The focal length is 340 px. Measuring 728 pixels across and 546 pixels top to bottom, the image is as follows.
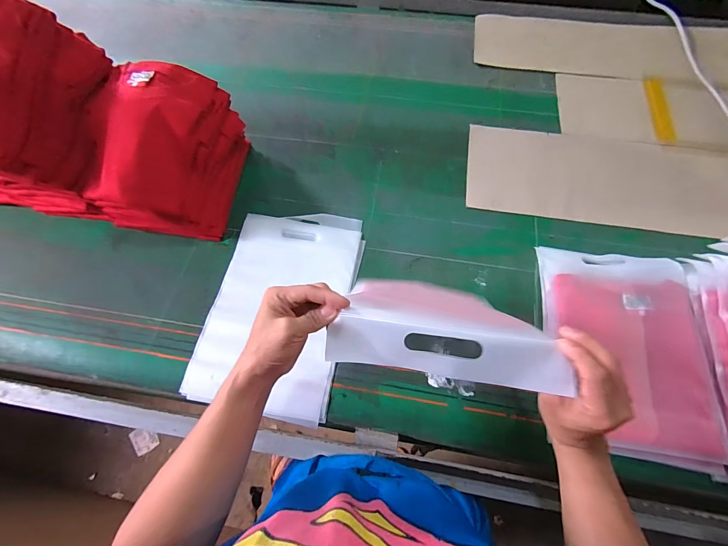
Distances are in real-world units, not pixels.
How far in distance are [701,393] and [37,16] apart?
1186 mm

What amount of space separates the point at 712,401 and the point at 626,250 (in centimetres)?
29.0

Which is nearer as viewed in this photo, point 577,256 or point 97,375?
point 97,375

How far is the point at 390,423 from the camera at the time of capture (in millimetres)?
573

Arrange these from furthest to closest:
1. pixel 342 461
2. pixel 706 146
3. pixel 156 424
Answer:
pixel 706 146
pixel 156 424
pixel 342 461

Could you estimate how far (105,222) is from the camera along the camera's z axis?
69.3 centimetres

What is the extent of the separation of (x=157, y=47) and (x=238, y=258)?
0.735 m

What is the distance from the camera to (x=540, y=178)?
77.0cm

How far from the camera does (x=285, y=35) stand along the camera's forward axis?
3.264 feet

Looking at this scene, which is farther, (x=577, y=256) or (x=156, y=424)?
(x=577, y=256)

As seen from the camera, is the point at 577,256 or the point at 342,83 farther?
the point at 342,83

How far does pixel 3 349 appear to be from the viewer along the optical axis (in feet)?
2.021

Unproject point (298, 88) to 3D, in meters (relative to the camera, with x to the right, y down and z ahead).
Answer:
(-0.176, -0.495, 0.913)

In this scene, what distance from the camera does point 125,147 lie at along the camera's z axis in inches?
23.03

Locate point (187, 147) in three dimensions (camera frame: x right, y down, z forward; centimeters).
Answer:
(-31.2, -22.2, 60.1)

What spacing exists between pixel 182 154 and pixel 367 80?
1.854 ft

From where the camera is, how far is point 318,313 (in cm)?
36.5

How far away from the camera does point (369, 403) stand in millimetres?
578

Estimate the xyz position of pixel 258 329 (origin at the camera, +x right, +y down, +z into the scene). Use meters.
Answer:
(-0.110, 0.059, 0.354)

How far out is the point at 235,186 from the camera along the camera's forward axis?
0.760 meters

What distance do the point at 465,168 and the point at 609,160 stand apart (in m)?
0.335

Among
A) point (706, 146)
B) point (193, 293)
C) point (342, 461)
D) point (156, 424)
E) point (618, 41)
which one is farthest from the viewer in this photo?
point (618, 41)

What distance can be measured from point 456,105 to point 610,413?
0.796 m
